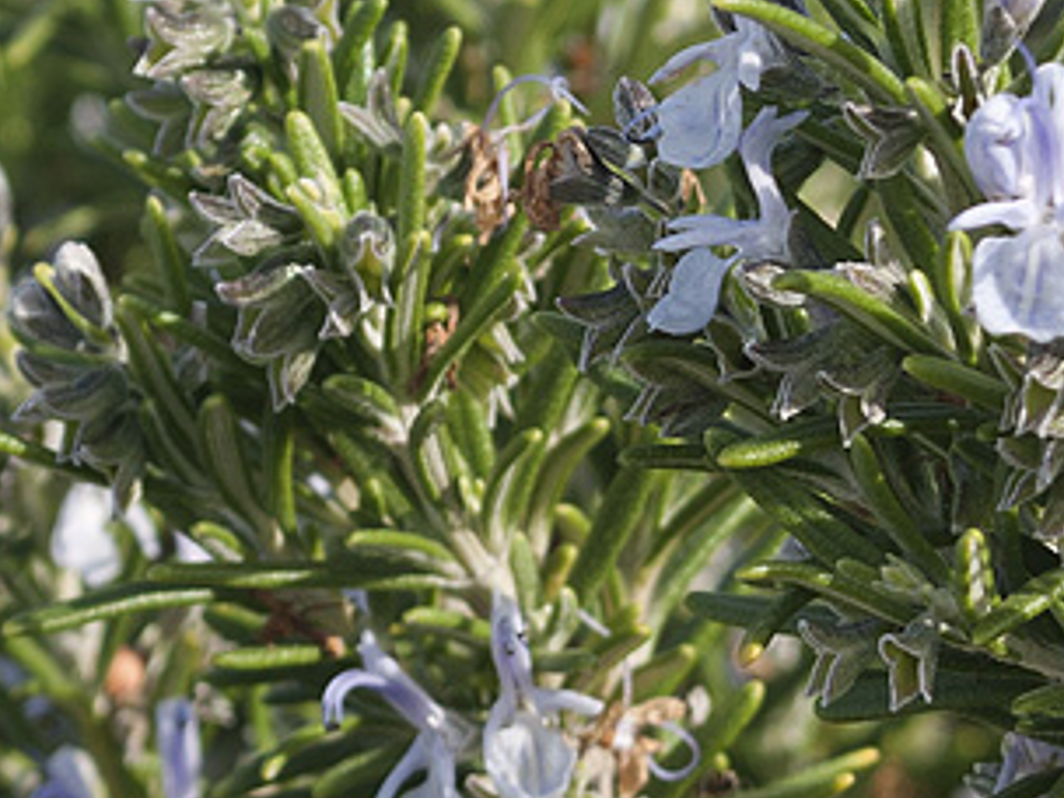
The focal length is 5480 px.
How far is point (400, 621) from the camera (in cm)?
37.1
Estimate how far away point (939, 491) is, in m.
0.368
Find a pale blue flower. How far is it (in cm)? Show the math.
Pixel: (1030, 215)
Endpoints: (1034, 71), (1034, 341)
Apparent span = 341 - 71 = 270 px
Physical span ≈ 1.8 cm
Depth = focal length · physical span / apparent span = 5480 · 1.8 / 270 = 36.5 cm
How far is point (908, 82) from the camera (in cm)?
36.8
